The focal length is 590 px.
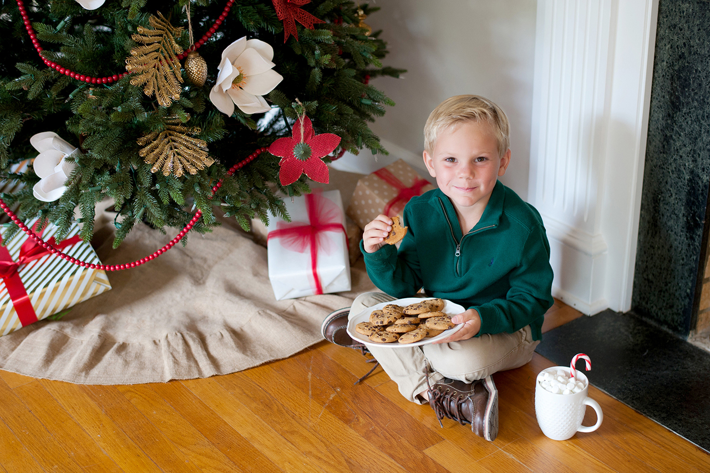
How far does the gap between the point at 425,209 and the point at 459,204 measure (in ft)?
0.40

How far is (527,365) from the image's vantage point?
1463 millimetres

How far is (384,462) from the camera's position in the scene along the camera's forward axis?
3.93 feet

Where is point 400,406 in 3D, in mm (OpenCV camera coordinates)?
(104, 387, 1355)

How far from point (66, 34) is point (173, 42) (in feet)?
0.86

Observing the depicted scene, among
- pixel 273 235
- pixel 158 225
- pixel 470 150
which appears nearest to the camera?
pixel 470 150

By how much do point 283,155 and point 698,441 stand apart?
109cm

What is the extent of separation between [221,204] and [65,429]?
2.06ft

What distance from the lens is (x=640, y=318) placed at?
5.28 feet

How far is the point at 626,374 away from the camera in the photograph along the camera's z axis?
1.40 m

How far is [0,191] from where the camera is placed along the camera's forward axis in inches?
88.4

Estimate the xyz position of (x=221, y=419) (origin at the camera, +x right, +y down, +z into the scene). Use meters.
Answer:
(-0.30, 0.41, 1.34)

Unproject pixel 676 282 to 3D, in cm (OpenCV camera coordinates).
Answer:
(81, 11, 149)

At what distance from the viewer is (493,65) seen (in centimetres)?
178

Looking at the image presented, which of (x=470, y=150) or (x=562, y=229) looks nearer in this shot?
(x=470, y=150)

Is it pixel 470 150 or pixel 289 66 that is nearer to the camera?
pixel 470 150

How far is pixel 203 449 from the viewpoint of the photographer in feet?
4.11

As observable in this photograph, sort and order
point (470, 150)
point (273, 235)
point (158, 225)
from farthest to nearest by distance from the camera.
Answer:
point (273, 235) > point (158, 225) > point (470, 150)

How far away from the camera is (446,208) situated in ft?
4.42

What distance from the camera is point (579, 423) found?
1.20m

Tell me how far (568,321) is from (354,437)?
0.71 meters

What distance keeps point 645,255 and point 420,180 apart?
75 centimetres

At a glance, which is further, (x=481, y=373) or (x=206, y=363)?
(x=206, y=363)
